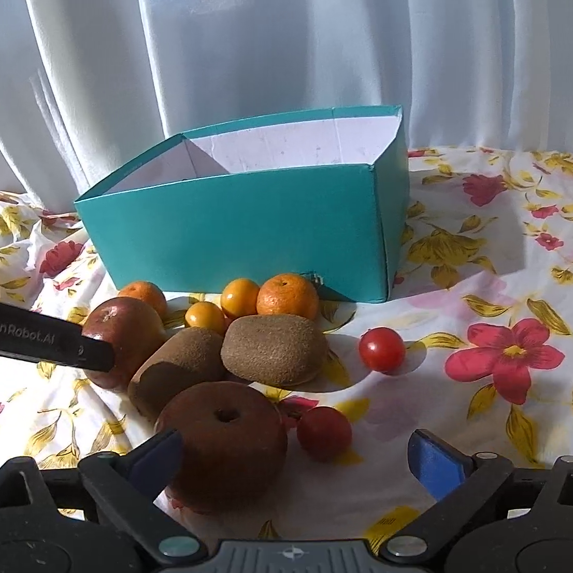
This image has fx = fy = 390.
Carrying the cherry tomato at (381, 347) to the small orange at (286, 294) means a horizontal move to the left in the frame.
Toward the cherry tomato at (381, 347), the teal box at (306, 190) must move in the image in this vertical direction: down.
Shifting the small orange at (286, 294) onto where the teal box at (306, 190) is means going, along the camera's axes, 13 mm right, 63 mm up and 29 mm back.
